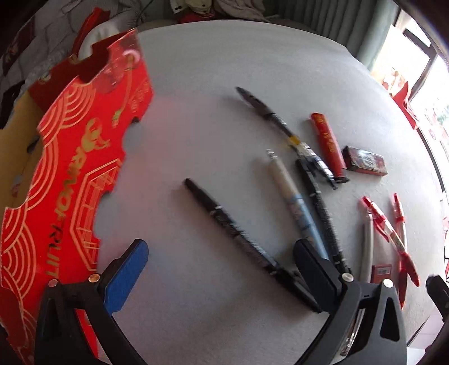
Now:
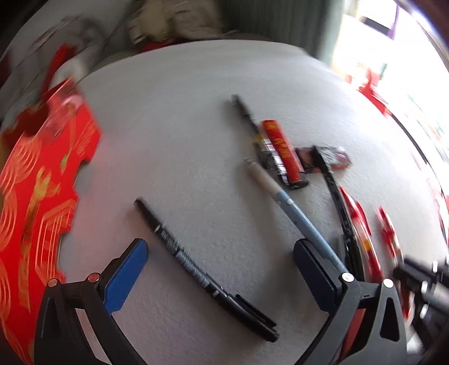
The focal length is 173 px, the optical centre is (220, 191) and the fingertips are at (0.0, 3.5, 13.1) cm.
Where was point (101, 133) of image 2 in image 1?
[153, 94]
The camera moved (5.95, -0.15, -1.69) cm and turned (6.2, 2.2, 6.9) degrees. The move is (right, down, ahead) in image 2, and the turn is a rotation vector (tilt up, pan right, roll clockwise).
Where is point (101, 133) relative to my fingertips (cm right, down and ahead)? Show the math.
In image 1: (153, 94)
Lens distortion: too large to triangulate
Depth by eye: about 16.8 cm
Right of the camera: about -14.7 cm
Down from the camera: about -7.2 cm
From the fingertips = (right, down, depth) - fingertips = (-14.7, -7.2, 16.8) - (0.0, 3.5, 13.1) = (-14.7, -10.7, 3.7) cm
Between the fingers? no
